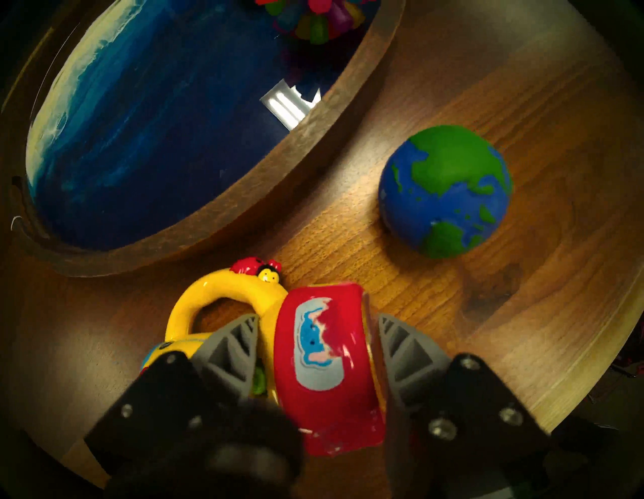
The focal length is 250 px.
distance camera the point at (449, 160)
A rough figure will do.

The point at (449, 160) lies at roughly 9 cm from the camera.

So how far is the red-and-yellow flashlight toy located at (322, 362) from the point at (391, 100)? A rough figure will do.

The segment joining the red-and-yellow flashlight toy located at (322, 362) and the point at (391, 100) has a length of 17 cm.

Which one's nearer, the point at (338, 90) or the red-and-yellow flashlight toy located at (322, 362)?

Comparing the point at (338, 90) and the red-and-yellow flashlight toy located at (322, 362), the smaller distance from the camera belongs to the red-and-yellow flashlight toy located at (322, 362).

